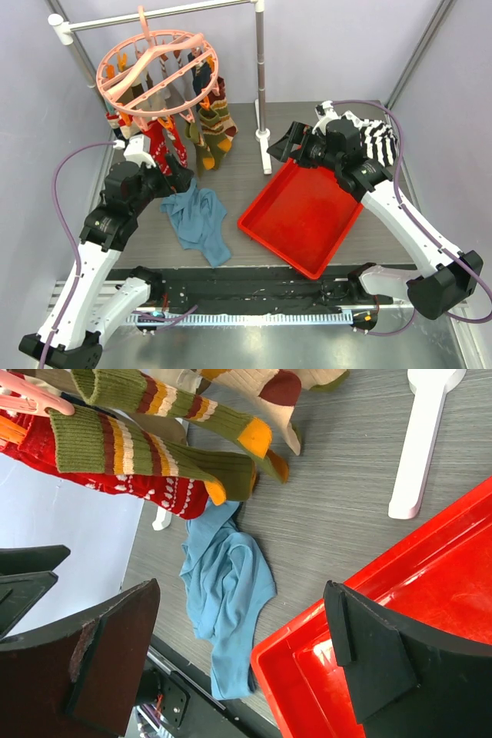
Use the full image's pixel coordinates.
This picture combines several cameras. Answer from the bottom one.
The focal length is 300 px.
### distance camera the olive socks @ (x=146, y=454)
316 mm

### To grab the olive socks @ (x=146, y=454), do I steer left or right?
left

